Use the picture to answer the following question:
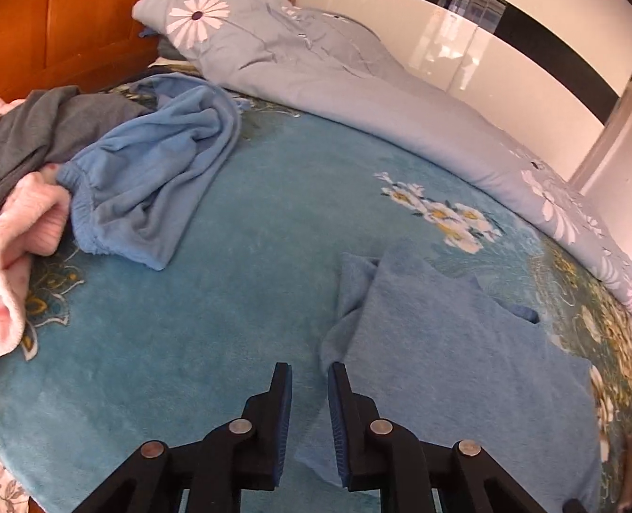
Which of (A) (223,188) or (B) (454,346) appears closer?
(B) (454,346)

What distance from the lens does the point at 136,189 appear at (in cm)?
23.9

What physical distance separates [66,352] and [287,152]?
0.371 m

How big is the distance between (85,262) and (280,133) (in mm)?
359

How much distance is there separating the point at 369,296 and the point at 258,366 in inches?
3.79

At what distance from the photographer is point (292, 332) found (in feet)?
0.704

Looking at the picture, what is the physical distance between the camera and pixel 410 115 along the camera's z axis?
1.821 ft

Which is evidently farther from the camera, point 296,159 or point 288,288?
point 296,159

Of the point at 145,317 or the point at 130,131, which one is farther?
the point at 130,131

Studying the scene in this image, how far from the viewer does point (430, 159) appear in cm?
53.2

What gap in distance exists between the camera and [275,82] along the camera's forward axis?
0.529 meters

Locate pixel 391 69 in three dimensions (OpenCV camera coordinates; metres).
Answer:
(0.333, -0.845, 1.067)

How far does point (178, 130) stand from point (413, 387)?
346 millimetres

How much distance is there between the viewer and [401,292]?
227mm

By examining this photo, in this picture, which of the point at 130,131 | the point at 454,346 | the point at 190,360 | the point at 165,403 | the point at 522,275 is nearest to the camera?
the point at 165,403

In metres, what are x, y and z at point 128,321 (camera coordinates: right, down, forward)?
(-0.140, 0.044, 0.181)

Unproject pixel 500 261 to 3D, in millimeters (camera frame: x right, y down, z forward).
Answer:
(278, -1, 374)

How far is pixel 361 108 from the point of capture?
0.527 metres

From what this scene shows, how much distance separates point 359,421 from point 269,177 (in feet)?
1.051

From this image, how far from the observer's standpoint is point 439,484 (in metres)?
0.057

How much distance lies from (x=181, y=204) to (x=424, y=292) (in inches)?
9.75

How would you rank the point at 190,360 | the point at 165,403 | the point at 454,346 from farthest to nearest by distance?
the point at 454,346
the point at 190,360
the point at 165,403

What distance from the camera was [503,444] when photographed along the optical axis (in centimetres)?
16.9
